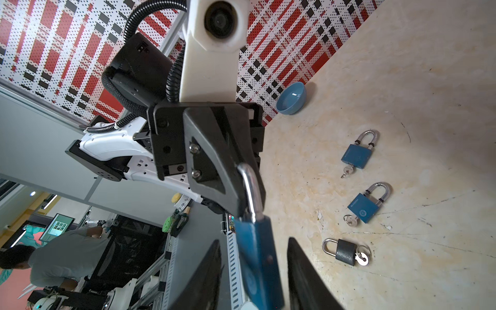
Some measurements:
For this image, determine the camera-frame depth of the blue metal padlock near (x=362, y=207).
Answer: 12 in.
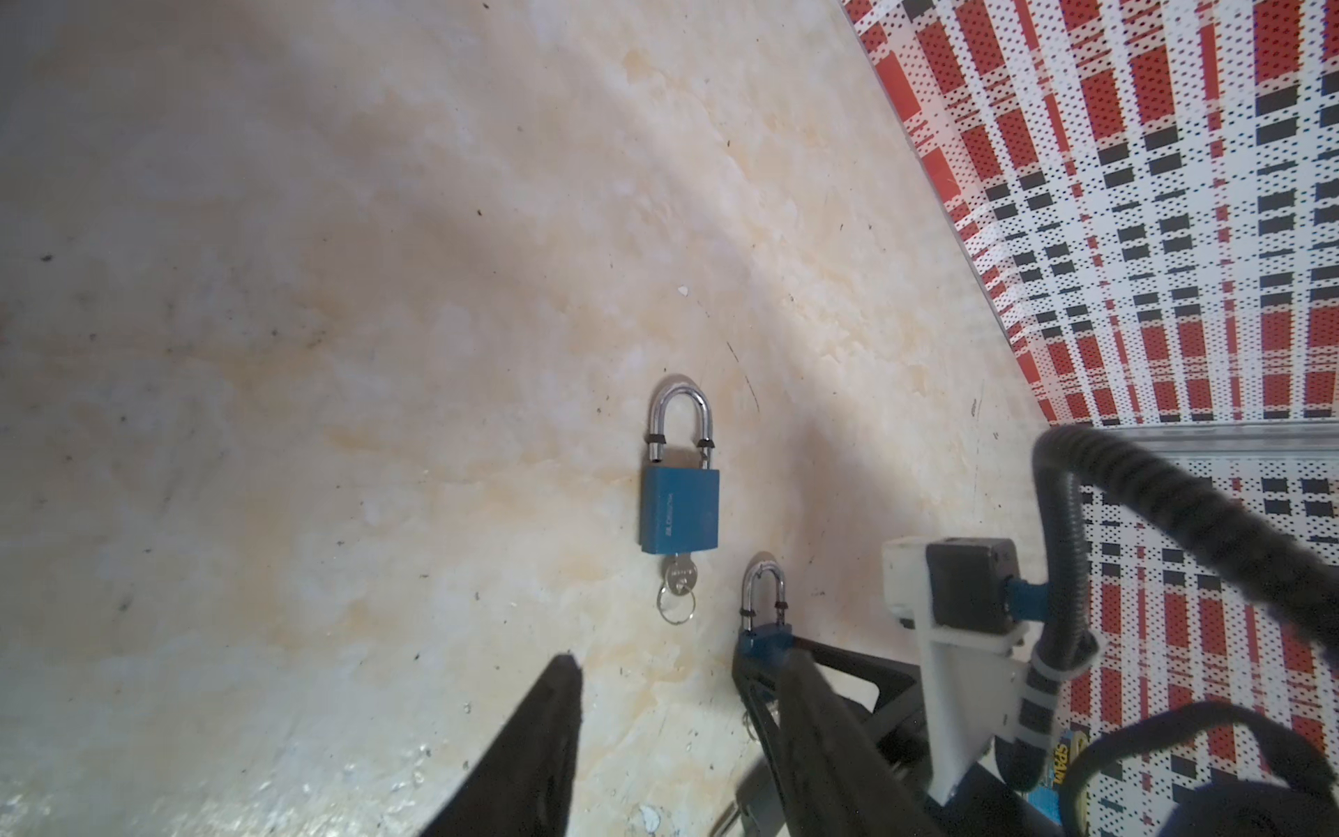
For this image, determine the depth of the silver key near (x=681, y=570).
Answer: 9 in.
